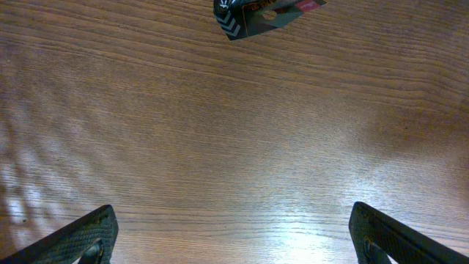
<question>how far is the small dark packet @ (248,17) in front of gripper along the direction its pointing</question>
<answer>Looks like 12 centimetres.</answer>
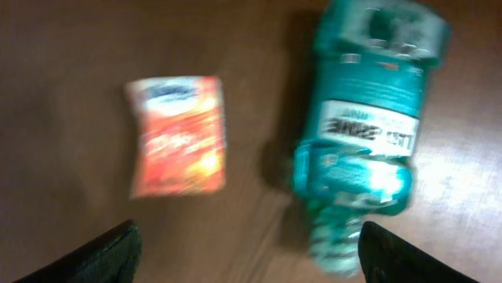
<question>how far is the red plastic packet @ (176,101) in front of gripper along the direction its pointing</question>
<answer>Looks like 9 centimetres.</answer>
